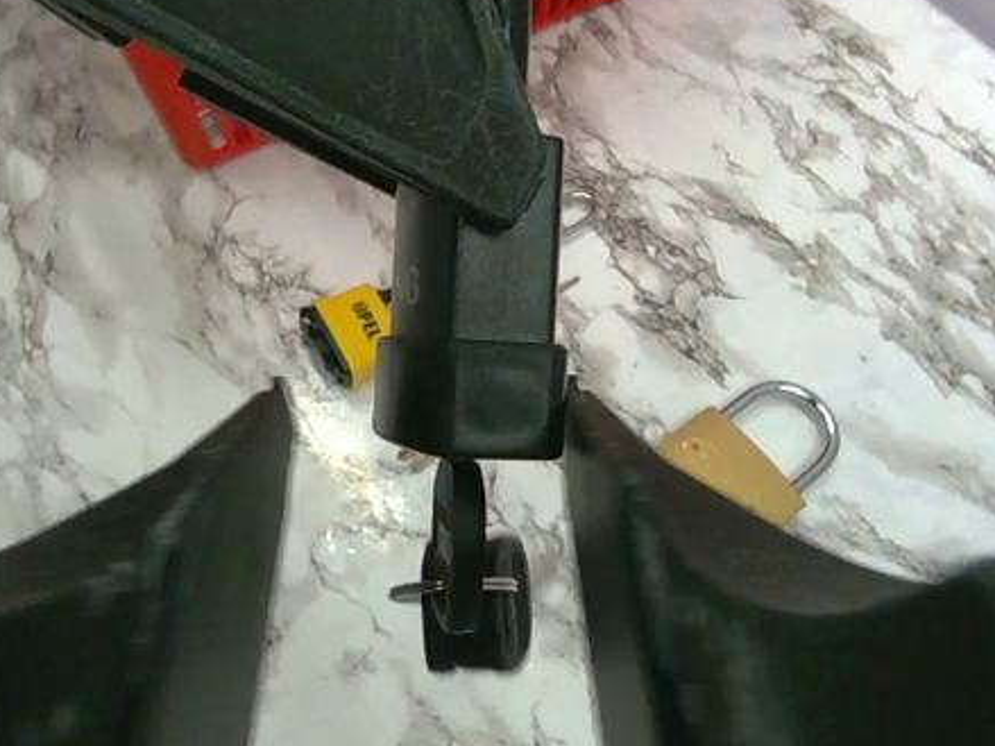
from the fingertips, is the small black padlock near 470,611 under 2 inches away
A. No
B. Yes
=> B
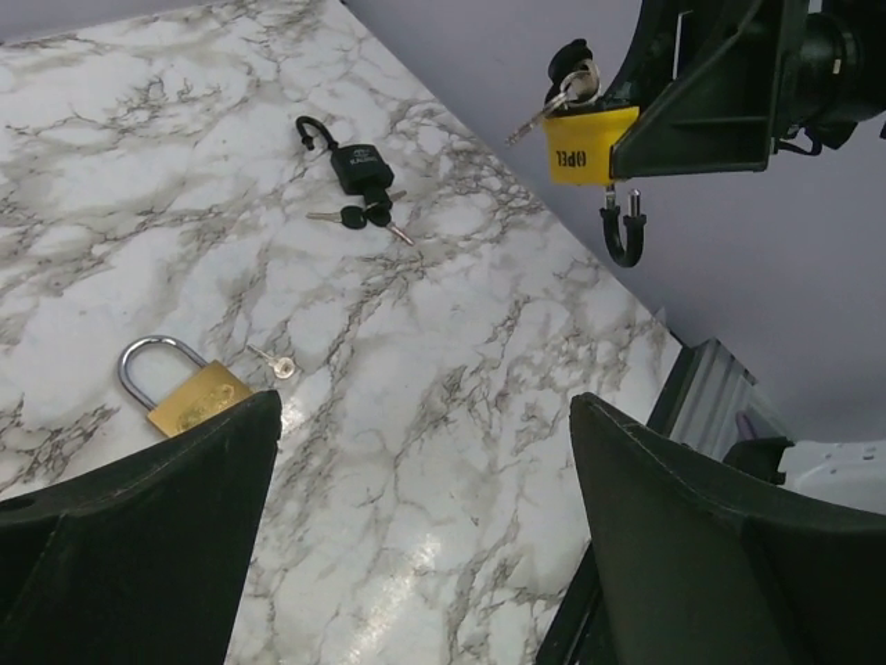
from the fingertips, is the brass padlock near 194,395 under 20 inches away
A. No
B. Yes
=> B
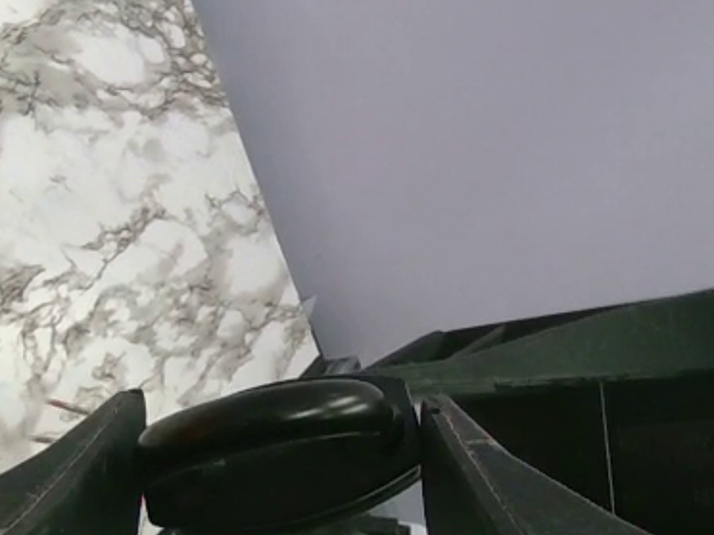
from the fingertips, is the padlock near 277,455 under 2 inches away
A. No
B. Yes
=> B
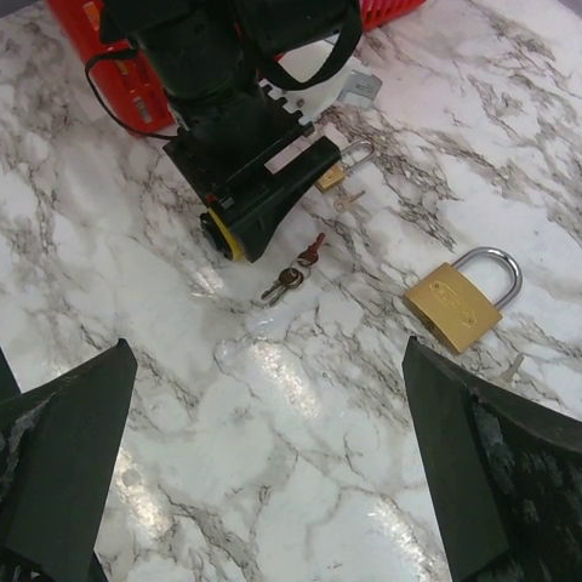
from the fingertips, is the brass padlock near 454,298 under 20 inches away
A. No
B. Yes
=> B
